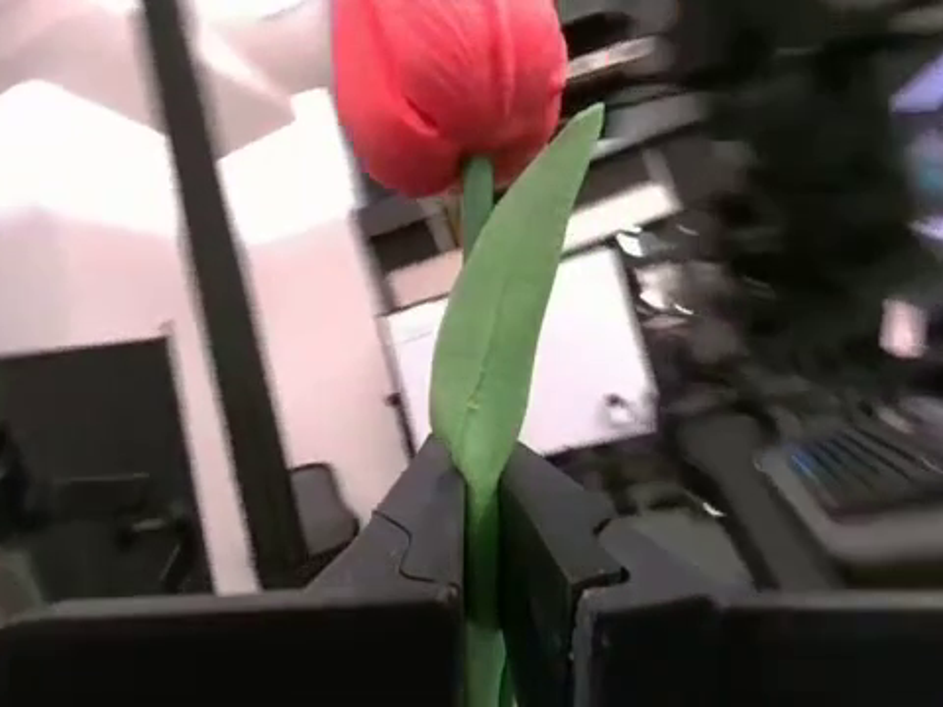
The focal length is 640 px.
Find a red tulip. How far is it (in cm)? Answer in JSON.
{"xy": [448, 65], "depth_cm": 9.4}
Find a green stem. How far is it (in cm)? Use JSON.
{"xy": [480, 173], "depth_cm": 10.1}
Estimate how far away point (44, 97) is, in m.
2.865
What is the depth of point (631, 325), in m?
3.133
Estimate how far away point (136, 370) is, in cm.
237.0
